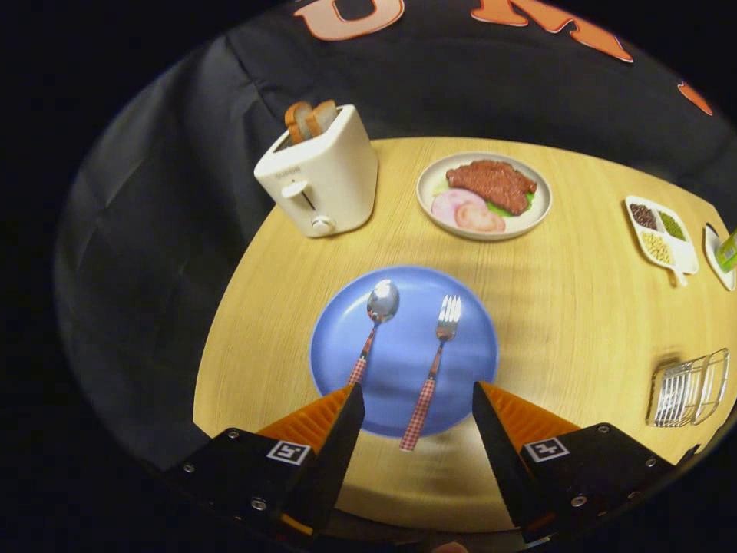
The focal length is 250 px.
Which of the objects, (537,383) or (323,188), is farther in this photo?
(323,188)

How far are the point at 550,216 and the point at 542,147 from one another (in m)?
0.264

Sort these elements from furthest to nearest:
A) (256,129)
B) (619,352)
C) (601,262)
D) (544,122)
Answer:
1. (256,129)
2. (544,122)
3. (601,262)
4. (619,352)

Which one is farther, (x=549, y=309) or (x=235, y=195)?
(x=235, y=195)

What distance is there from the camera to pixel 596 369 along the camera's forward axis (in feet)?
0.565

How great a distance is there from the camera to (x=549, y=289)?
0.244m

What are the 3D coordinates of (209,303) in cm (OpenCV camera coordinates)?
(-55.3, 9.6, 73.6)

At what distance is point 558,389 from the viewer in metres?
0.183

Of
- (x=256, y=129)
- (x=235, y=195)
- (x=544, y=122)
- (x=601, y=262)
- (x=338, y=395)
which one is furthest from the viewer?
(x=235, y=195)

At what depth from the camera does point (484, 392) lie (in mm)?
118

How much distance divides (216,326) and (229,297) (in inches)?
2.68

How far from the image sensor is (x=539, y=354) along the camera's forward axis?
0.213 meters

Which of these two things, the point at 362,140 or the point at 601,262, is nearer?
the point at 601,262

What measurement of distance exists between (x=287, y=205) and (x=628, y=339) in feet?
1.633

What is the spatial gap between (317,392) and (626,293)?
0.428m

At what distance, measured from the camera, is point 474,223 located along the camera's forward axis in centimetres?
31.6

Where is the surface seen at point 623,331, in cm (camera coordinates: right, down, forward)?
(29.9, 7.4, 17.5)

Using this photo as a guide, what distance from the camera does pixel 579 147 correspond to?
350 mm

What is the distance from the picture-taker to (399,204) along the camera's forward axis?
0.402 m

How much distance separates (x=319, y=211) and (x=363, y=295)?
0.494 feet

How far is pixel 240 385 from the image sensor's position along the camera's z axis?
1.071 feet

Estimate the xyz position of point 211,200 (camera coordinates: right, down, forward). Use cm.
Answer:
(-52.9, -28.4, 67.1)

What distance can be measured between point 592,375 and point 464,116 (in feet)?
2.106
